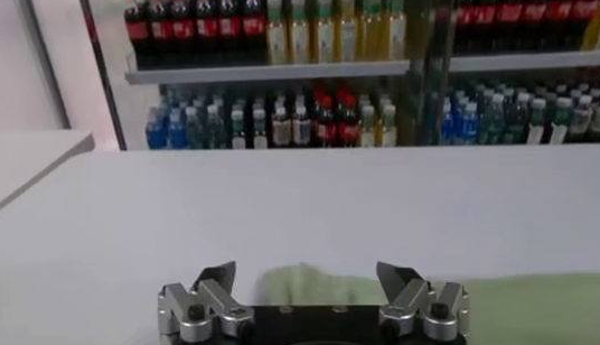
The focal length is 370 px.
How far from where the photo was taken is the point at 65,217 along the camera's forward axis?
0.30m

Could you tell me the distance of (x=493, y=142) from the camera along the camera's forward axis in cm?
128.1

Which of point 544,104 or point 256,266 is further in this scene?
point 544,104

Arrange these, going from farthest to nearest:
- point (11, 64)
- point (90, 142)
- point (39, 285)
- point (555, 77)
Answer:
point (11, 64), point (555, 77), point (90, 142), point (39, 285)

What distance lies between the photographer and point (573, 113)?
1.23 metres

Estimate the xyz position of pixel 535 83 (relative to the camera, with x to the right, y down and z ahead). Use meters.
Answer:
(0.873, -0.329, 1.410)

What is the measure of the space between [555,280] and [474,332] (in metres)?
0.08

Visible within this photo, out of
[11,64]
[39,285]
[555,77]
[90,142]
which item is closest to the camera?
[39,285]

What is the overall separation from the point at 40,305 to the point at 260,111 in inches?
42.32

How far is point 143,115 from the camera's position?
1.40 meters

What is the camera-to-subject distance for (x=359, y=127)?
4.169 ft

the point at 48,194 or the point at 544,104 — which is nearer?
the point at 48,194

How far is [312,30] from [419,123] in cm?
44.0

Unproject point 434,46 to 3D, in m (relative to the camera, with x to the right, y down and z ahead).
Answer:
(0.370, -0.346, 1.041)

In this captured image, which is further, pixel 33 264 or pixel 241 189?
pixel 241 189

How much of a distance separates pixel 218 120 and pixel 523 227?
3.532 ft

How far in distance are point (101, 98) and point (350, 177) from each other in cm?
202.5

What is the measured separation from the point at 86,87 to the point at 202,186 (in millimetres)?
1981

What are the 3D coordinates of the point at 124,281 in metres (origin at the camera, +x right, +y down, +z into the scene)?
(-0.116, 0.072, 0.236)

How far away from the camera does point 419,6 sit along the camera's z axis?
1.08 m

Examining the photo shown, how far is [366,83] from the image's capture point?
1409 millimetres

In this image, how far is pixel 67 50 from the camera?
6.096ft

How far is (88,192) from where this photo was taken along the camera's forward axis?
339mm
